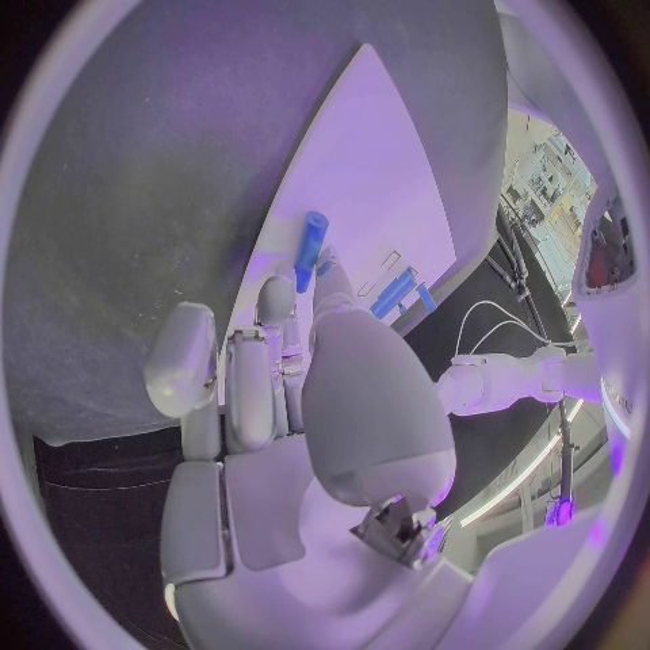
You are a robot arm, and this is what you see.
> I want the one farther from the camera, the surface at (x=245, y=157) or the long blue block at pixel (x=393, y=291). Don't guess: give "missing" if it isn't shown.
The long blue block at pixel (x=393, y=291) is farther.
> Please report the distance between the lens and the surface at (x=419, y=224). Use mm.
Approximately 170 millimeters.
